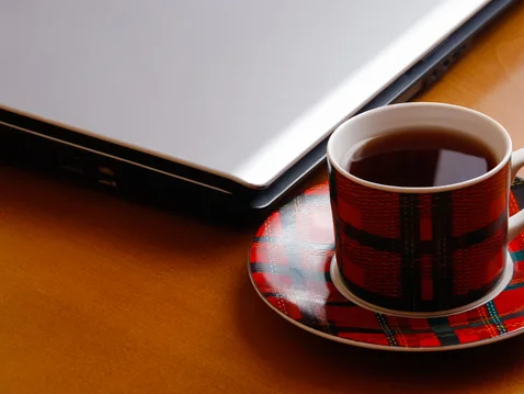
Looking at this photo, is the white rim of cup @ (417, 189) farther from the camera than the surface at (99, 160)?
nope
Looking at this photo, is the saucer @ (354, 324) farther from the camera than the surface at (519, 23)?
nope
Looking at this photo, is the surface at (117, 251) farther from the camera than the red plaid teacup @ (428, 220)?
yep
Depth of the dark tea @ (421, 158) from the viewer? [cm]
58.2 cm
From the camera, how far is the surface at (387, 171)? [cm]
57.5 cm
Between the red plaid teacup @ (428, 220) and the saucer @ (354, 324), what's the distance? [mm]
53 mm
